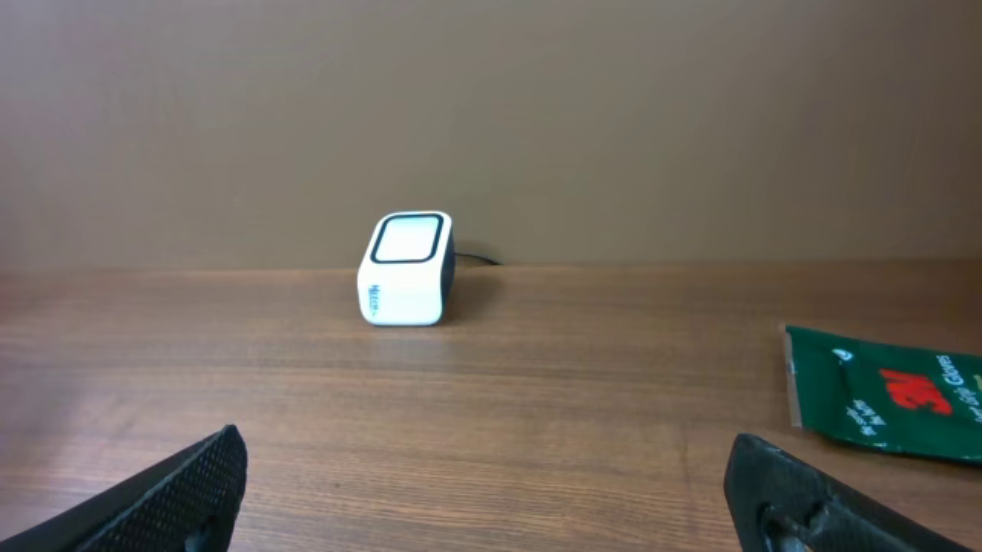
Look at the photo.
Query: What advance is still needed to bring the fingertips level with the packet?
Result: Around 8.2 in forward.
Query: For alignment with the packet, is a rightward move of the end effector required?
Result: Yes
